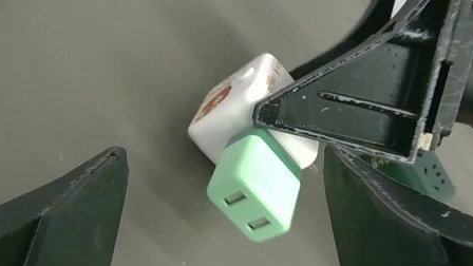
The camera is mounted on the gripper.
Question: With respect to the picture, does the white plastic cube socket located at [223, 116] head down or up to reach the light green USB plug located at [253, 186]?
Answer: Down

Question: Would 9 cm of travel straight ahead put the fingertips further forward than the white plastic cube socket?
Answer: Yes

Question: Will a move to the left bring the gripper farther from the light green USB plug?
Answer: Yes

